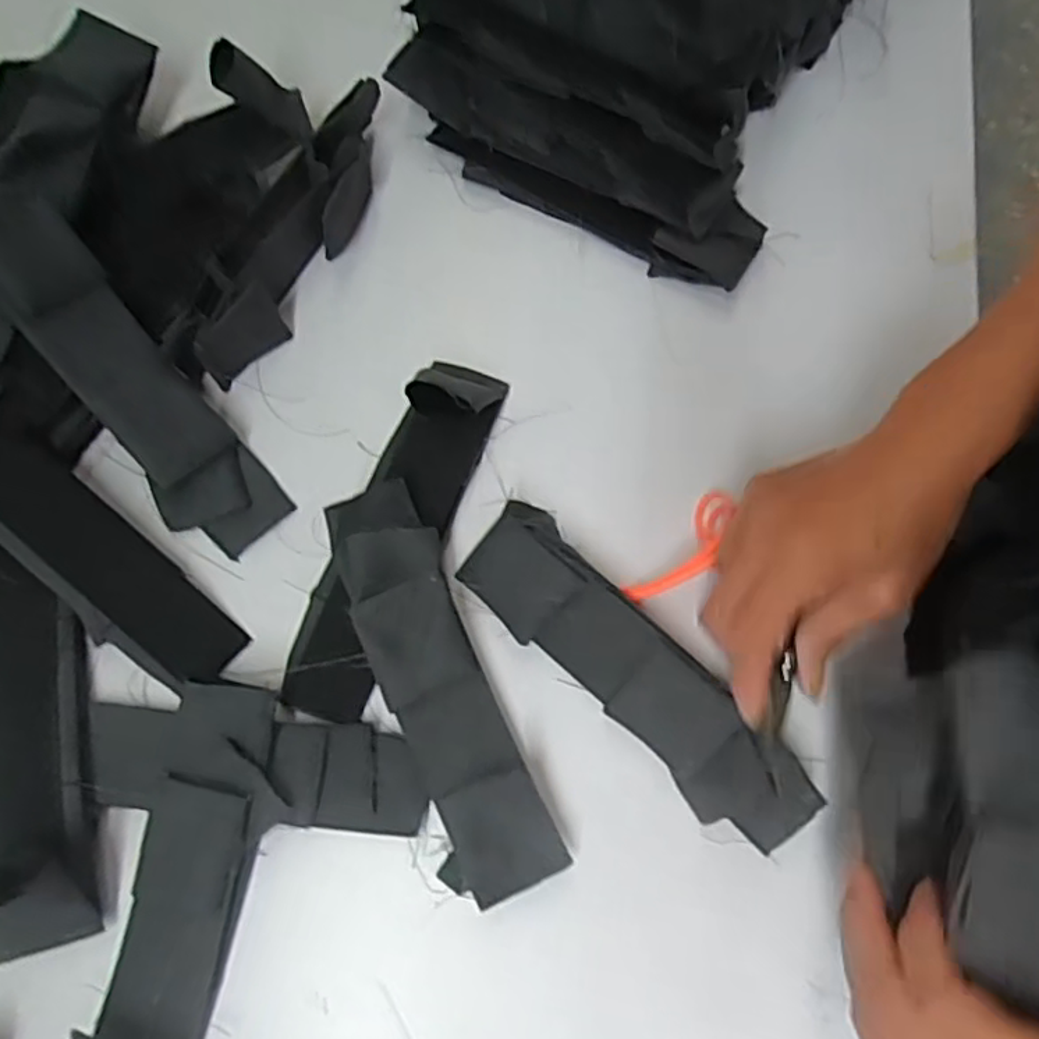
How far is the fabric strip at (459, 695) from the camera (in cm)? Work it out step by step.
Opposite edges: (353, 499), (517, 894)
True size ≈ 20.3 cm
Size in pixels = √((517 − 353)² + (894 − 499)²) = 428 px
Focal length ≈ 810 px
Depth = focal length × true size ÷ size in pixels = 810 × 20.3 ÷ 428 = 38.4 cm
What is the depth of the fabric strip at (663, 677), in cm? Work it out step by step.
Opposite edges: (486, 534), (797, 832)
True size ≈ 20.4 cm
Size in pixels = √((797 − 486)² + (832 − 534)²) = 431 px
Depth = focal length × true size ÷ size in pixels = 810 × 20.4 ÷ 431 = 38.3 cm
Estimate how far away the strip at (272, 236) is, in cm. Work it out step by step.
Opposite edges: (378, 86), (189, 377)
True size ≈ 19.0 cm
Size in pixels = √((378 − 189)² + (377 − 86)²) = 347 px
Depth = focal length × true size ÷ size in pixels = 810 × 19.0 ÷ 347 = 44.4 cm
